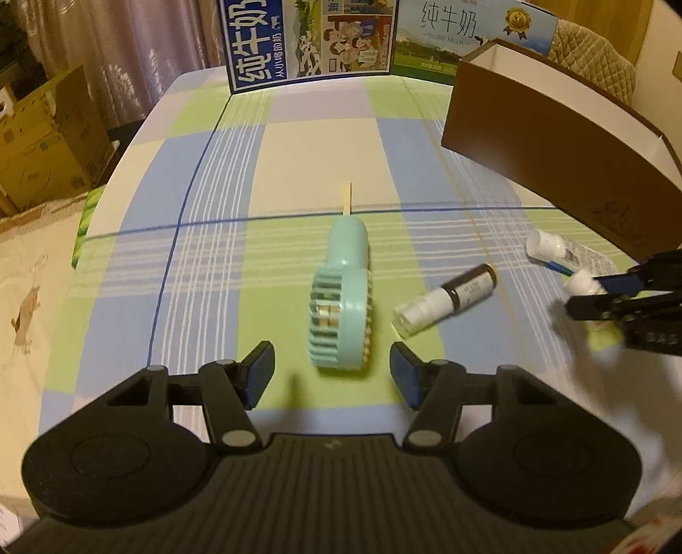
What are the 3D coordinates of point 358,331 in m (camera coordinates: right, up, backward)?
(0.013, -0.031, -0.163)

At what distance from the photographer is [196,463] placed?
0.163 feet

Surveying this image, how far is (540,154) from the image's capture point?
0.906 ft

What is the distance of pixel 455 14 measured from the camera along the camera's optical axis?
0.356 m

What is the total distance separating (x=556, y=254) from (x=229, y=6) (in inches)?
19.76

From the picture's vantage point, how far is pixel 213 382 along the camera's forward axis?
0.085 m

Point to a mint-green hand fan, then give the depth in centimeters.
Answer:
[343, 300], 16.7 centimeters

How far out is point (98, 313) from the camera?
0.226m

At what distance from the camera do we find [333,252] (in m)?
0.224

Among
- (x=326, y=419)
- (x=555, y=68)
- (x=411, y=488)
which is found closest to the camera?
(x=411, y=488)

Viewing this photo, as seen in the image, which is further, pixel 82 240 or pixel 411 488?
pixel 82 240

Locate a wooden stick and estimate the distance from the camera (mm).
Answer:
(346, 197), 298 mm

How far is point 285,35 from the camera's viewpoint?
0.378 metres

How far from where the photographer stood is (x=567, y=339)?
213 millimetres

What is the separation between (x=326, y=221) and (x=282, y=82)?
12.42 inches

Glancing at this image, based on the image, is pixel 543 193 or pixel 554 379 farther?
pixel 543 193

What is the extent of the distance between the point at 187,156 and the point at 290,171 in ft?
0.462

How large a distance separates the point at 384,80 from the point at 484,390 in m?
0.529

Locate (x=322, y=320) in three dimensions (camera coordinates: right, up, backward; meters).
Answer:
(-0.006, -0.026, -0.168)

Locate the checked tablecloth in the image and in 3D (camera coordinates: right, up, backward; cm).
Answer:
[298,141], at (-4.1, 15.4, -35.5)

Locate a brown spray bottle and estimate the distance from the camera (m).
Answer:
(446, 300), 0.215 m
